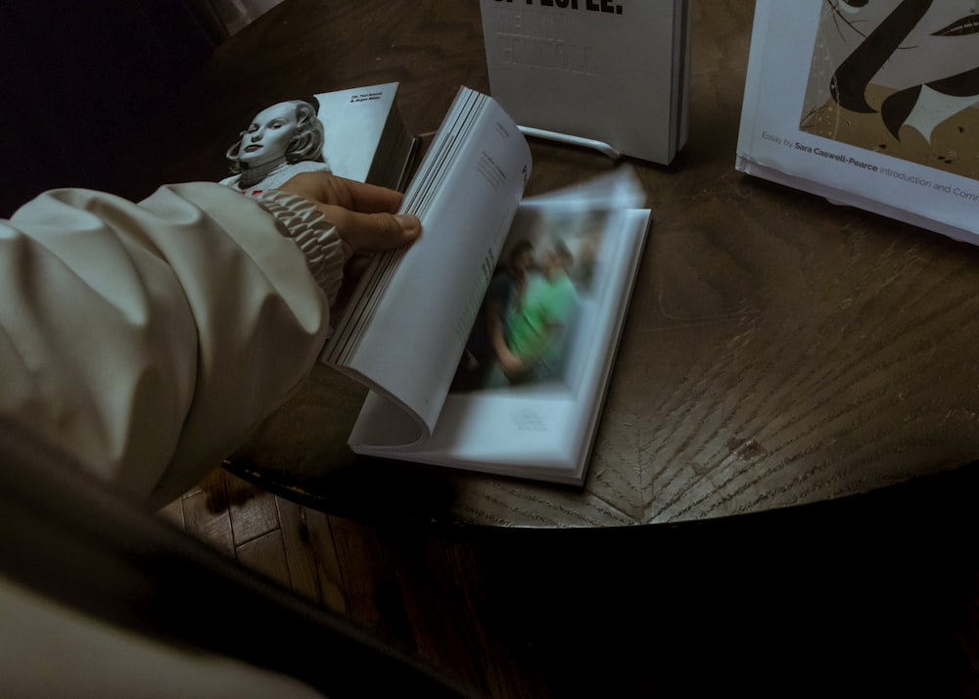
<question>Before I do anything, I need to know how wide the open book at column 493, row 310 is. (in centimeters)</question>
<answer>18 centimeters</answer>
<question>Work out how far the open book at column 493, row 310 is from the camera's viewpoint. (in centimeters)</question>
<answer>72 centimeters</answer>
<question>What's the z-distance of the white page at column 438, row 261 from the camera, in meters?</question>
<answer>0.67 meters</answer>
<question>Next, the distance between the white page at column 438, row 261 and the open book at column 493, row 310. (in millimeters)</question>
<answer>69 millimeters</answer>
